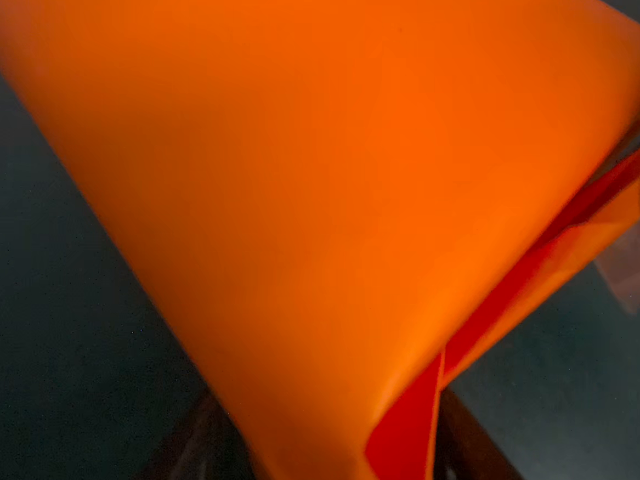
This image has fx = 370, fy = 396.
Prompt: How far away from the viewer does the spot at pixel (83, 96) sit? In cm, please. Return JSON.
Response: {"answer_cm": 6.9}

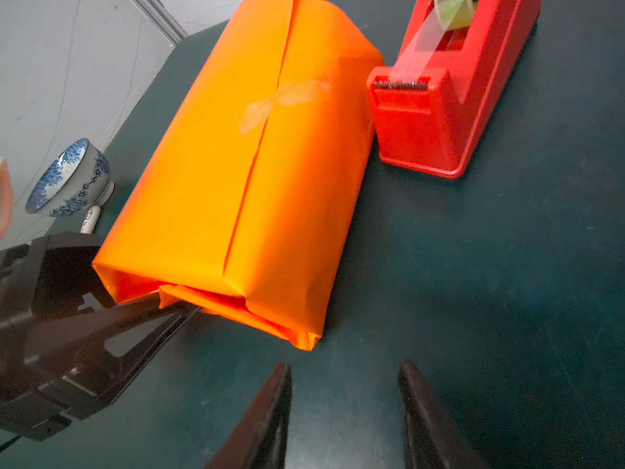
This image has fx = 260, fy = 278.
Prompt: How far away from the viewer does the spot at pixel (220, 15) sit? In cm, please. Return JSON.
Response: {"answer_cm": 57.2}

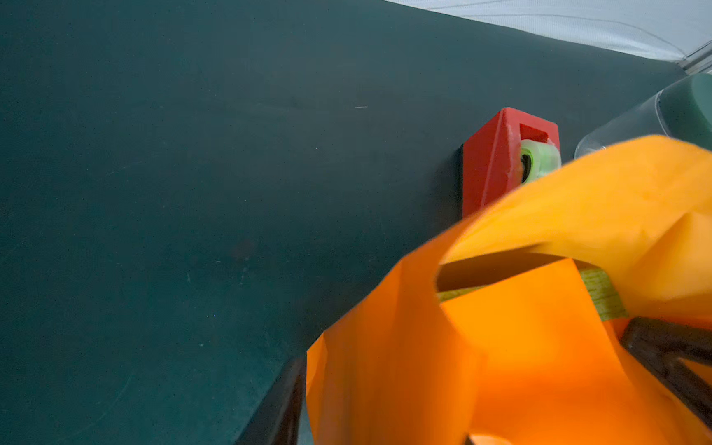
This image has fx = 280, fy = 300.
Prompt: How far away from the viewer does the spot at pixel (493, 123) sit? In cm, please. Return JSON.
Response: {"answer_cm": 25.6}

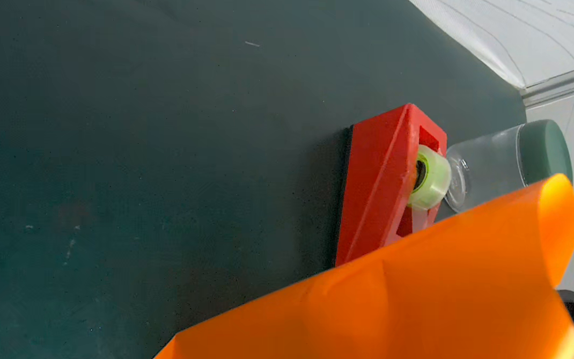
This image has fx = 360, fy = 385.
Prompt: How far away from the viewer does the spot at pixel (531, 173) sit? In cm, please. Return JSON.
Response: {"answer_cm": 36.2}

